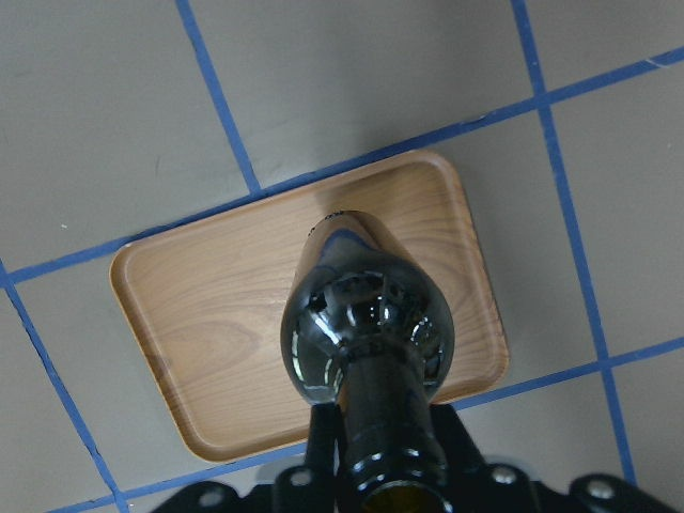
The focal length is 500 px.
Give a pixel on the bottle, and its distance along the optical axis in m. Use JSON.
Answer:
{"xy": [369, 332], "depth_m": 0.184}

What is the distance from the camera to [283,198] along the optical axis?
41.6 cm

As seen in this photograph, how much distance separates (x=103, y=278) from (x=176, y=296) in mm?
67

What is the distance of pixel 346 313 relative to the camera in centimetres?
19.0

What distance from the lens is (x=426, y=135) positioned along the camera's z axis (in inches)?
15.78

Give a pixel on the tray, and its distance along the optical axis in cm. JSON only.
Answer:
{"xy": [215, 332], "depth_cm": 44.7}

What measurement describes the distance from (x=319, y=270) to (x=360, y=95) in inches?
8.88

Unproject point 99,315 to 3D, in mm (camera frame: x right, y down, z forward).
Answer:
(-221, 52, 447)

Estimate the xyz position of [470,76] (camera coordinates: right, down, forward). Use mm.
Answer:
(99, -143, 389)

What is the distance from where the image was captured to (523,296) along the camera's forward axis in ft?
1.417

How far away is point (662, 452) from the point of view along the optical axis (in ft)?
1.529

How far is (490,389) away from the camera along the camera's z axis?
1.484 feet

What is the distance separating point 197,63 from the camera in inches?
15.45

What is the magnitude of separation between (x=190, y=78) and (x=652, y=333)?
44.9cm

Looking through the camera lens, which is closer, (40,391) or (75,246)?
(75,246)

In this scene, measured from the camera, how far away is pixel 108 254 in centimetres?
43.3

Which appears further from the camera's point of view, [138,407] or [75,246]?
[138,407]

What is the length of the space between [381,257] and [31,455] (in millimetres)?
465

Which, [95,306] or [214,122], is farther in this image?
[95,306]
